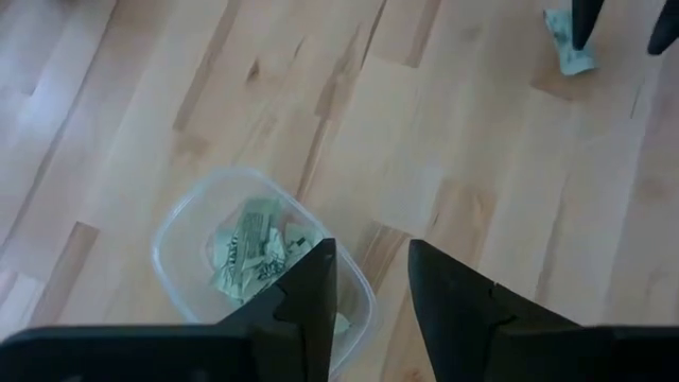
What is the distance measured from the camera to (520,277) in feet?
0.800

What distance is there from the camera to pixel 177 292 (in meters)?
0.257

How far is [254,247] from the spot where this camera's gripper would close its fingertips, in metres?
0.138

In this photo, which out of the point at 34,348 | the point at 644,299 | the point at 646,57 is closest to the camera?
the point at 34,348

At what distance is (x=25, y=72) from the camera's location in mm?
295

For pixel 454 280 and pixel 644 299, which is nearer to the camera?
pixel 454 280

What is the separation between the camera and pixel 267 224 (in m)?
0.232

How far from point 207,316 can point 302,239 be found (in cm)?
9.5

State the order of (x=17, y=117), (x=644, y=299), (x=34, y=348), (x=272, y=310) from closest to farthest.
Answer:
(x=34, y=348)
(x=272, y=310)
(x=644, y=299)
(x=17, y=117)

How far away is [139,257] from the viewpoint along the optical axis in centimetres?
26.3

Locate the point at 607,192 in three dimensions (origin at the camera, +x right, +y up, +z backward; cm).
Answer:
(19.4, 0.1, -24.9)

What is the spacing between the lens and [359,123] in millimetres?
269

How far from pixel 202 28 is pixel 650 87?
14.24 inches

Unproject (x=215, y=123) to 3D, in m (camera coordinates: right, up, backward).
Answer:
(-0.102, 0.057, -0.277)

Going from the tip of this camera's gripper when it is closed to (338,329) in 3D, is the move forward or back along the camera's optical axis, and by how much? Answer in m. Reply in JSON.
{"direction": "forward", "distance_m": 0.135}

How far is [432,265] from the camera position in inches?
3.33

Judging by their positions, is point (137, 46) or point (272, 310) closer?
point (272, 310)

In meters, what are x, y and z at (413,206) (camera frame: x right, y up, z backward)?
(0.053, -0.009, -0.256)

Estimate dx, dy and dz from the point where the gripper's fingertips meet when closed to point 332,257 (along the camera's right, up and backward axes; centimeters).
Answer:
(-1.3, 0.2, 1.8)

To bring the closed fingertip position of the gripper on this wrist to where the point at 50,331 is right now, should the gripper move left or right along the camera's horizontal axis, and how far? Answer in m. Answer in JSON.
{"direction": "left", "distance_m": 0.040}

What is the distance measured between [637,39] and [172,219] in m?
0.388

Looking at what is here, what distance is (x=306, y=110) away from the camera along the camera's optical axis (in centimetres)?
27.4

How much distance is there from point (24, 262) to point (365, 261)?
0.268m

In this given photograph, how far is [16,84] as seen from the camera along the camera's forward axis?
0.294 m

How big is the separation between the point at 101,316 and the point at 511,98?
35.6 centimetres

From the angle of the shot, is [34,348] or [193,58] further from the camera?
[193,58]

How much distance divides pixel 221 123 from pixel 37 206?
0.163 metres
